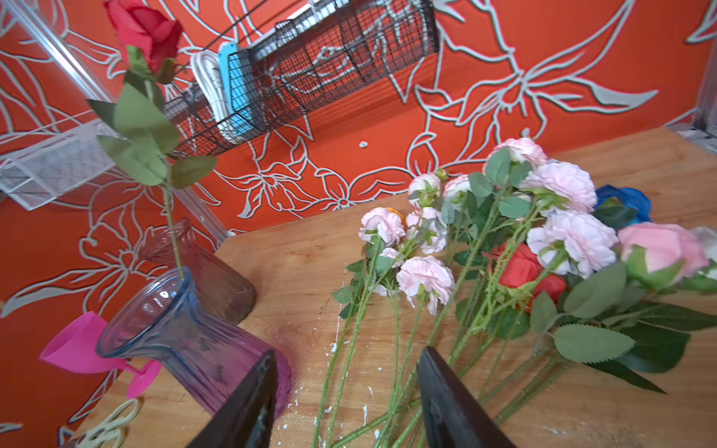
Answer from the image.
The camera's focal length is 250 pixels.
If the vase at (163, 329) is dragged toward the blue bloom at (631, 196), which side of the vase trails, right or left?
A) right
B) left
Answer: B) left
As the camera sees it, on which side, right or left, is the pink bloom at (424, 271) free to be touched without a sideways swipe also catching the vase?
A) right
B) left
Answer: A) right
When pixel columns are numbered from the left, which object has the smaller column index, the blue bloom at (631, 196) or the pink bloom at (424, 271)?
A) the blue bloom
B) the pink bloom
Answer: B) the pink bloom
